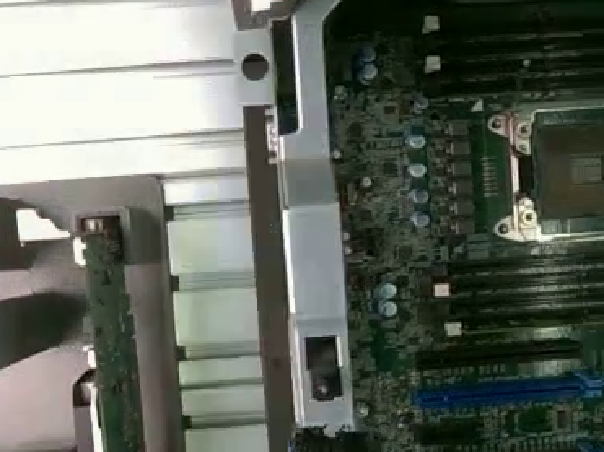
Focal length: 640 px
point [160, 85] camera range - 0.359 m
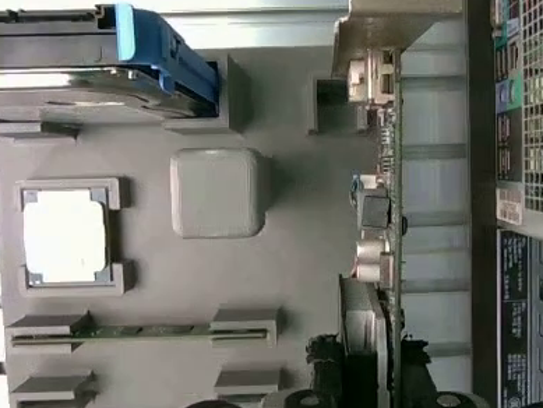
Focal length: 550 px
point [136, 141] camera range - 0.321 m
